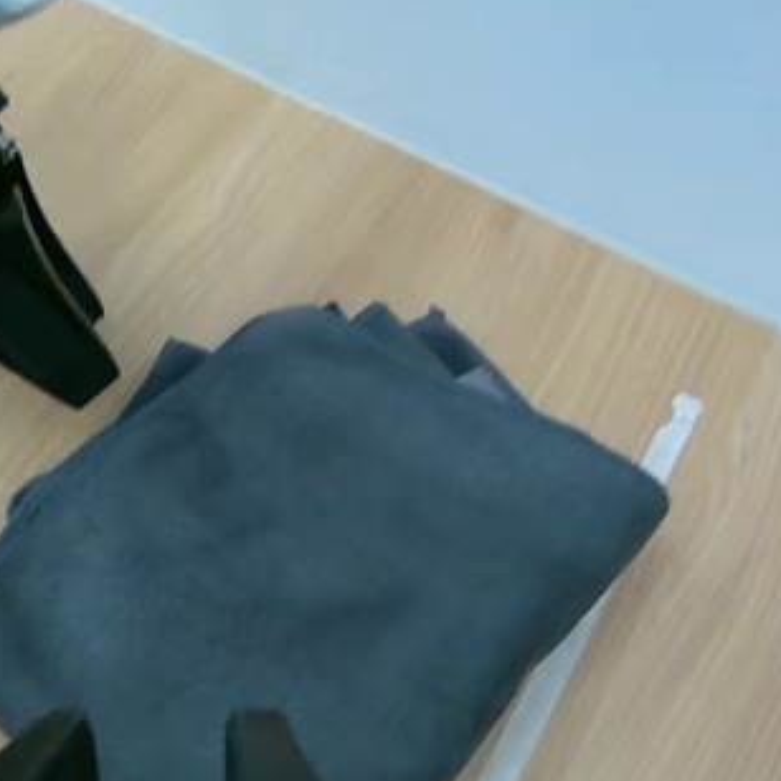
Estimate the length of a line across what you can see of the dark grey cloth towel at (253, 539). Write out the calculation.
Actual span ≈ 17.0 cm
Edge pixels: (119, 420), (479, 741)
Span in the image = √((479 − 119)² + (741 − 420)²) = 482 px
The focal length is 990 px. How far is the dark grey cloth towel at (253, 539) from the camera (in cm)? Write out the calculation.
Distance from the camera = focal length × actual span / span in the image = 990 × 17.0 / 482 = 34.9 cm
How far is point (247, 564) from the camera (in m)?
0.344
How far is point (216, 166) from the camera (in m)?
0.467
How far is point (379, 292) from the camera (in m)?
0.436
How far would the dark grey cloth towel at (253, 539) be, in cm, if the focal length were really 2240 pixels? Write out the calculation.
Distance from the camera = focal length × actual span / span in the image = 2240 × 17.0 / 482 = 79.0 cm
